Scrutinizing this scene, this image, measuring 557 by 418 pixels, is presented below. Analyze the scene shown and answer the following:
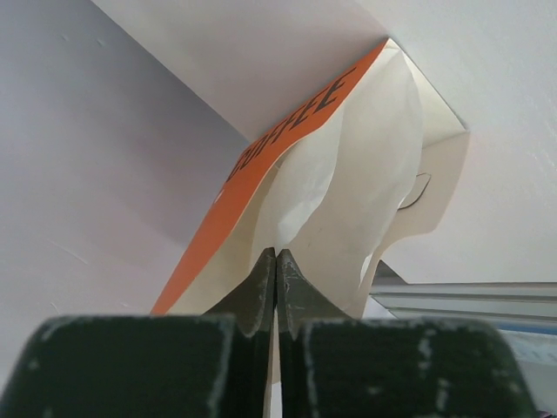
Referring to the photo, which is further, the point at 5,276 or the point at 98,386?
the point at 5,276

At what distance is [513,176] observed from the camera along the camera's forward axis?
15.5cm

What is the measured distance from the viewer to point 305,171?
0.483 feet

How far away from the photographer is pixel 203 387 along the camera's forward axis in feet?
0.099

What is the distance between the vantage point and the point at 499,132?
14.0 cm

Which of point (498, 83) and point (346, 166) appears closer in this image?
point (498, 83)

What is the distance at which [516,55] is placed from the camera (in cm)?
11.5

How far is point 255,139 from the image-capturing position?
21.1cm

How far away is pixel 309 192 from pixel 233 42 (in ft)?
0.261

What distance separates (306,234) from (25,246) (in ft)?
0.498

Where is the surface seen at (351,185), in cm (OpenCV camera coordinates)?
(3.2, -1.2, 15.6)

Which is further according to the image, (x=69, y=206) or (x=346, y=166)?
(x=69, y=206)

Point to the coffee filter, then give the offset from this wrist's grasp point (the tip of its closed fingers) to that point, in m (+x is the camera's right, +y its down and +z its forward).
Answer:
(348, 174), offset (0.032, -0.035, 0.006)

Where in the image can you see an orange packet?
[228,209]

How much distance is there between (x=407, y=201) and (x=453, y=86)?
0.051 m

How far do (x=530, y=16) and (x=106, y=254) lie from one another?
22.5 centimetres

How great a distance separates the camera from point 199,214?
0.787ft

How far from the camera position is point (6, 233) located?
0.582 feet

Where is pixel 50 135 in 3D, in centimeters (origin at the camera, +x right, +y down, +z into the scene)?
(-13.3, -4.4, 19.4)
